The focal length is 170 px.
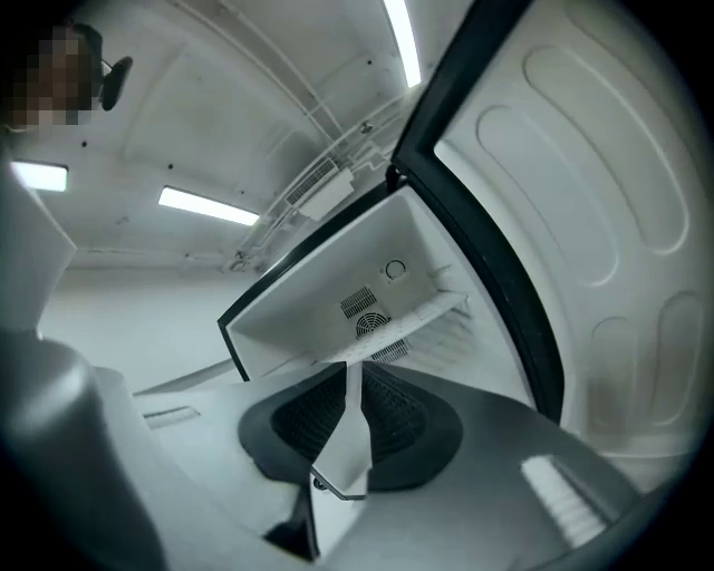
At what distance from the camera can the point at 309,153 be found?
6.951ft

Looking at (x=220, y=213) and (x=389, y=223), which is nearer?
(x=389, y=223)

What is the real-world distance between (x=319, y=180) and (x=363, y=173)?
906 mm

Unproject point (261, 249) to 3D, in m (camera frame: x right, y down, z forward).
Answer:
(-1.800, -0.626, 2.946)

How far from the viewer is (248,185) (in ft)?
6.591

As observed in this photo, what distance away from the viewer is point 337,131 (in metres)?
1.934

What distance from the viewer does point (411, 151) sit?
0.130 m

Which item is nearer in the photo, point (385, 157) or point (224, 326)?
point (224, 326)

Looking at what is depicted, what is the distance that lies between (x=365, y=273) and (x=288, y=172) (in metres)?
2.689

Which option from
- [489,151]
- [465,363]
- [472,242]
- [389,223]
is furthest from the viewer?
[465,363]

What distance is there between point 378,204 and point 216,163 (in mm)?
2493

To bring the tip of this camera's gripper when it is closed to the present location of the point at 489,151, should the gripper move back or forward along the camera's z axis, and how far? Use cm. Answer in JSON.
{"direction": "back", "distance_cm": 2.3}

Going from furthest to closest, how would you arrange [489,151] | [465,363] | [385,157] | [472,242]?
[385,157]
[465,363]
[472,242]
[489,151]

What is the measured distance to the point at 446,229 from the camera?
6.70 inches

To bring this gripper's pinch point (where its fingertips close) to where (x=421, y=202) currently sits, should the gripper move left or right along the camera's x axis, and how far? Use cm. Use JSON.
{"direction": "right", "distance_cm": 8.5}

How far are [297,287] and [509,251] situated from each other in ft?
0.922

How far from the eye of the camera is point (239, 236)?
100.73 inches

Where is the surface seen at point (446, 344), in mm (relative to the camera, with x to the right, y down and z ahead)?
(213, 145, 353)

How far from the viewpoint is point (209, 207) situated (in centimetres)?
134.5

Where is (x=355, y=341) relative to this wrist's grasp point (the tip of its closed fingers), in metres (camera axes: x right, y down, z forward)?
(0.006, 0.091, 0.284)

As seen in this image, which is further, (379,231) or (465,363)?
(465,363)

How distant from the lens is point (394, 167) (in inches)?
6.75

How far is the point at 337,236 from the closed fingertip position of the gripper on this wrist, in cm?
15.2

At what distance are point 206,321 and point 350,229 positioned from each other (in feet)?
9.651

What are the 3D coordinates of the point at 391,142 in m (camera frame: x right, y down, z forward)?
(0.518, -2.066, 2.042)

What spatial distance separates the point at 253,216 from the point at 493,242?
2409 mm

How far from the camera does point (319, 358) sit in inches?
16.44
